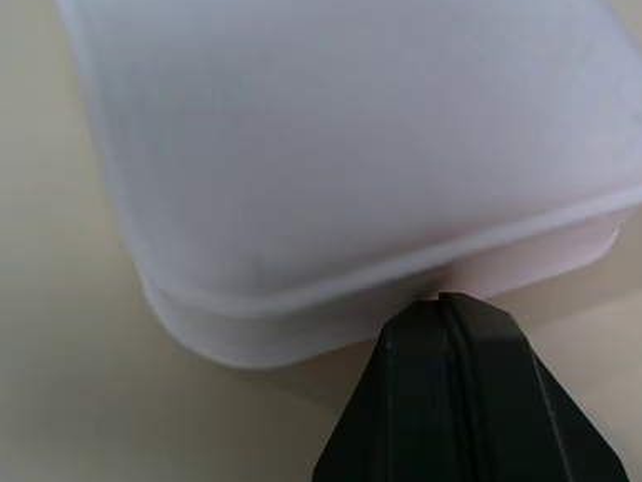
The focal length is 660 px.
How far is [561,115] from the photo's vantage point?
88mm

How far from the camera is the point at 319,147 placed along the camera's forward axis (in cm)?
8.3

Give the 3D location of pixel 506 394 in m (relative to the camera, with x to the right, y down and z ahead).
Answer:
(0.019, 0.015, 0.064)

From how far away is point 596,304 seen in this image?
10.5 cm

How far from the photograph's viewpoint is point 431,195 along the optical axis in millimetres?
81

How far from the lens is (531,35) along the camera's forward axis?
9.5cm

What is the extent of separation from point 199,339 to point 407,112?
0.043 m

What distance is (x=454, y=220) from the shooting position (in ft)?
0.262

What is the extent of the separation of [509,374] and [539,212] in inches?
0.98

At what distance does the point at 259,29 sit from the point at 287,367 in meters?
0.048

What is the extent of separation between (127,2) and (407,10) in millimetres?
39

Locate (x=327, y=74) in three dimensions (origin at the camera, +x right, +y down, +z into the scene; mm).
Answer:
(1, -22, 89)

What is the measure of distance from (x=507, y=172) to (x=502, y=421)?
0.113 ft

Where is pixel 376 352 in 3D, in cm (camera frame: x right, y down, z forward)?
(0.6, 1.2, 7.3)

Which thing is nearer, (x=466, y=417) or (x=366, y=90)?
(x=466, y=417)

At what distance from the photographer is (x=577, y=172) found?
8.4 centimetres

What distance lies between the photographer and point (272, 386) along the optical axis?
0.095 meters

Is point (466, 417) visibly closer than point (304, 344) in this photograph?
Yes

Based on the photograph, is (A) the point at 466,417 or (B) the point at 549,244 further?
(B) the point at 549,244

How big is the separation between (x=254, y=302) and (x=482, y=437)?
0.030m

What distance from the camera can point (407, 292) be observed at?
0.086 metres
